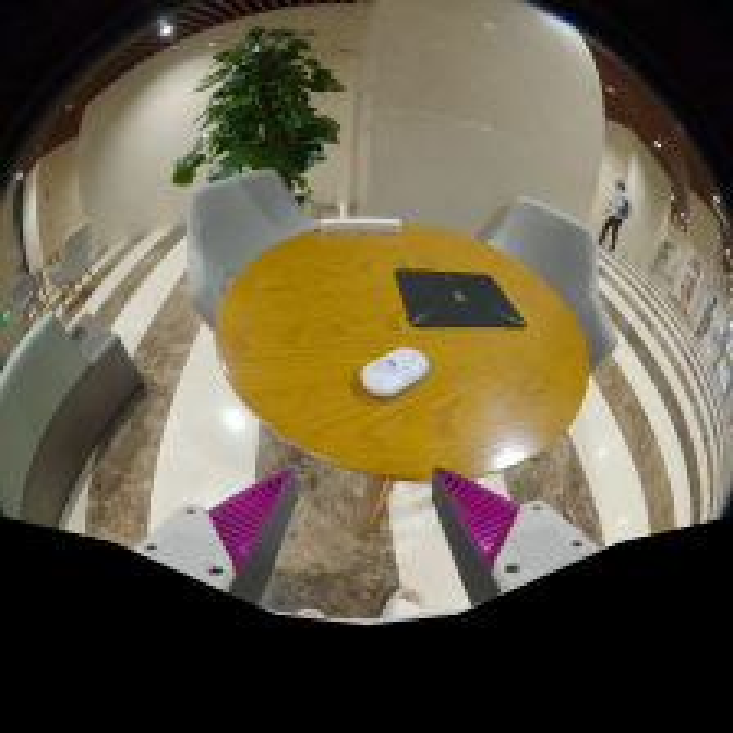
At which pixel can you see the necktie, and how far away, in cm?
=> I'd need a view that shows the necktie, and this one doesn't.
I'd like to know the distance between the black square mat near (456, 299) and point (335, 240). In cm, please. Answer in a sentence.
=> It's about 38.0 centimeters.
What's the length of the vector from the floor near (197, 410) to point (512, 472)? In cm, please. Tell me briefly.
=> Best guess: 150.2 centimeters.
How much more distant from the viewpoint is point (590, 427) than the white mouse near (394, 374)? In cm, please. Answer in a sentence.
=> Depth difference is 86.2 centimeters.
Point (152, 273) — depth? In cm, please. Answer in a sentence.
=> It's about 213.6 centimeters away.
Point to a round wooden bench, then give the depth in cm.
=> (312, 328), 47.9 centimeters
distance camera point (587, 440)
In cm, please. Tell me briefly.
=> About 120.1 centimeters from the camera.
